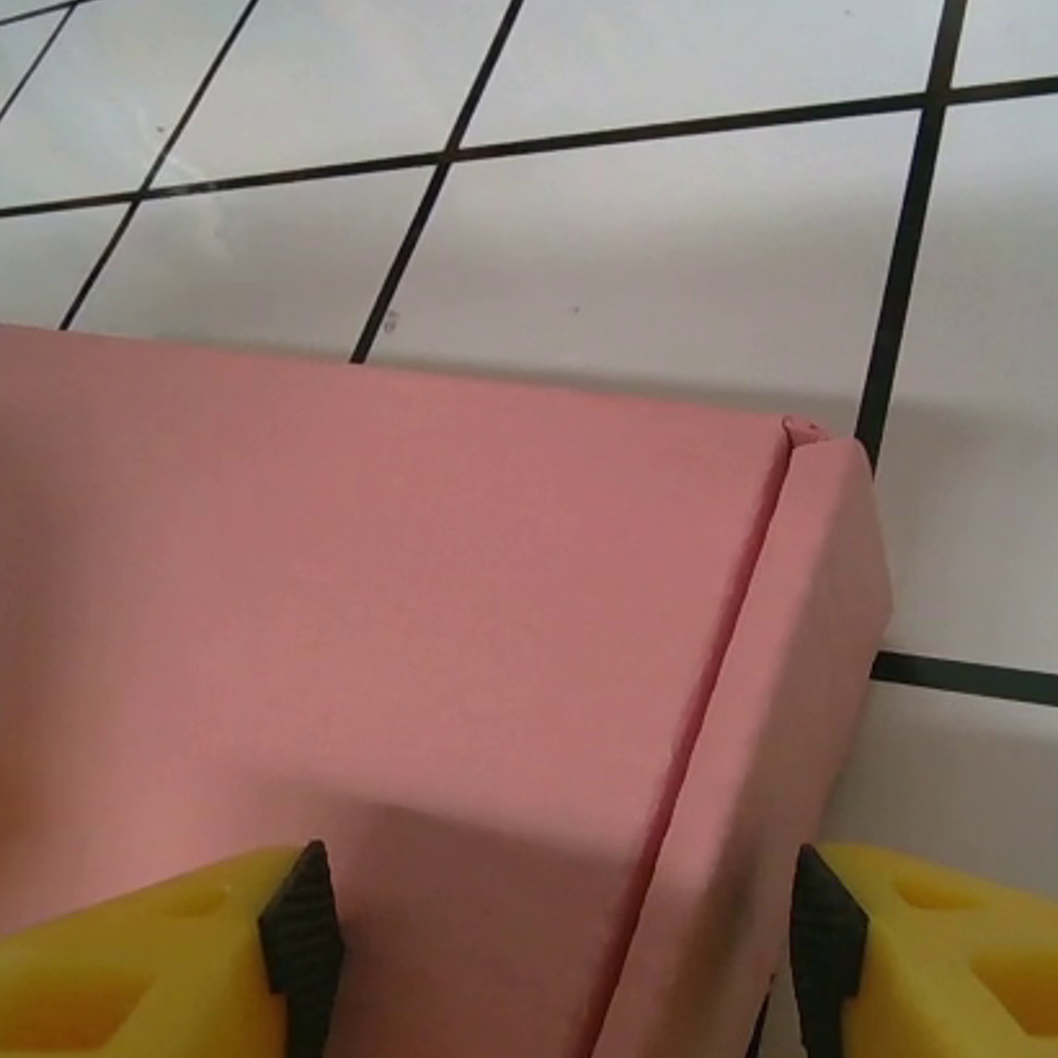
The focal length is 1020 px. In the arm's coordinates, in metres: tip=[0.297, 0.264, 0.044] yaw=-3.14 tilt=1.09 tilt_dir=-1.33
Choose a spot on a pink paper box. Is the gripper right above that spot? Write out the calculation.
Pink paper box: pixel (527, 646)
Spot straight below the gripper: (563, 903)
Offset right in the picture: about 0.000 m
Offset up in the picture: about 0.024 m
Picture right, in the arm's axes = (cos(yaw), sin(yaw)) = (cos(-3.14), sin(-3.14)) = (-1.000, -0.002)
Picture up, in the arm's axes = (-sin(yaw), cos(yaw)) = (0.002, -1.000)
Move = offset right * picture right + offset up * picture up = 0.000 * (-1.000, -0.002) + 0.024 * (0.002, -1.000) = (0.000, -0.024) m
New position = tip + move = (0.297, 0.264) + (0.000, -0.024) = (0.297, 0.240) m
Length of the move = sqrt(0.000^2 + (-0.024)^2) = 0.024 m
Lined up (within 0.02 m)? 0.024 >= 0.02, so no
